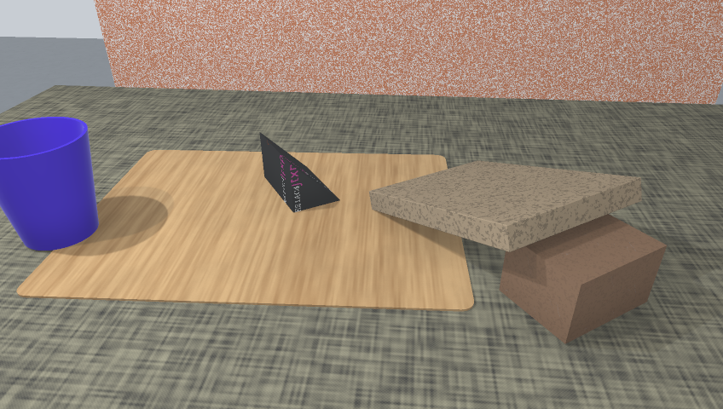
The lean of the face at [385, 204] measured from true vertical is 0°.
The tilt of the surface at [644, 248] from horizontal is 0°.
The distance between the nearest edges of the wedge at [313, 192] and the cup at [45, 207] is 6 inches.
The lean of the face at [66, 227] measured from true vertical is 8°.
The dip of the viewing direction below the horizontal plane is 31°.
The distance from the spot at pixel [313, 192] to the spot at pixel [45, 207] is 9 inches.
